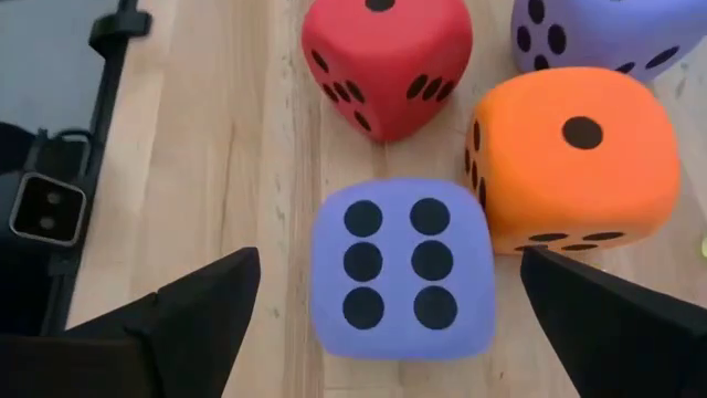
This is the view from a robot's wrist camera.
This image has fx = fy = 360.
is the camera less than 12 centimetres away from the point at (102, 322) Yes.
Note to self: check how much farther the point at (51, 331) is from the camera than the point at (203, 341). [centimeters] Roughly is fine. 18 centimetres.
How far from the camera would you say the point at (394, 202) is (centimeters)? Roughly is fine. 15 centimetres.
How far into the scene is the point at (107, 168), counting from the camera (centimeters)? Roughly is fine. 30 centimetres.
I need the depth offset of the point at (341, 143) relative to the point at (324, 232), please. [centimeters] Roughly is fine. 11 centimetres.
Could you tell me how far apart the point at (102, 322) and the point at (51, 331) really are (centimeters)? Roughly is fine. 27 centimetres.
